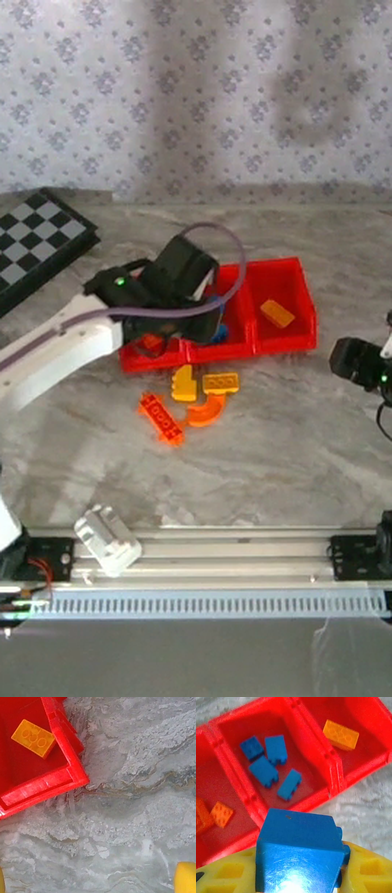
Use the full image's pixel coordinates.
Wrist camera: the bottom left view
the single yellow brick at 32,739 left/right of gripper	left
the single yellow brick at 32,739 forward separation from the gripper tips along the approach axis	233 mm
